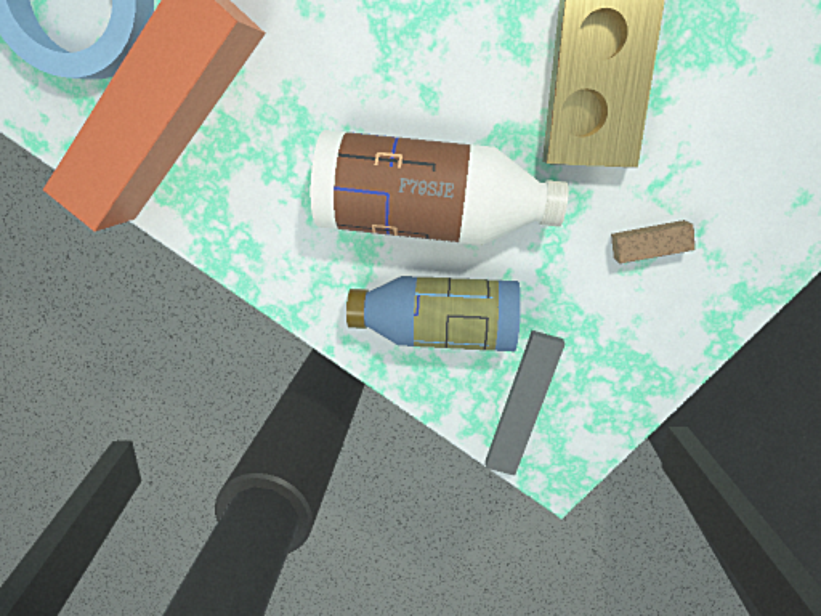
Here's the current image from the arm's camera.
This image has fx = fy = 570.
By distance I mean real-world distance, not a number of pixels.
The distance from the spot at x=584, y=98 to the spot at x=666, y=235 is 11.1 cm.
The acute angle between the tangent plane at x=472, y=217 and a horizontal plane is 18 deg.
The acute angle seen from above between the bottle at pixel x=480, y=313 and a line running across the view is 1 deg.
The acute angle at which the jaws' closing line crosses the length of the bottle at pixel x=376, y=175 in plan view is 6 deg.
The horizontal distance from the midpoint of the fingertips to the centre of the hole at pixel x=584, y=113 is 11.0 cm.
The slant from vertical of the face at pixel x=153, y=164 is 0 deg.
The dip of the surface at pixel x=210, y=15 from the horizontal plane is 0 deg.
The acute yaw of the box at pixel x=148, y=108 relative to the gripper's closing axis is 48 deg.
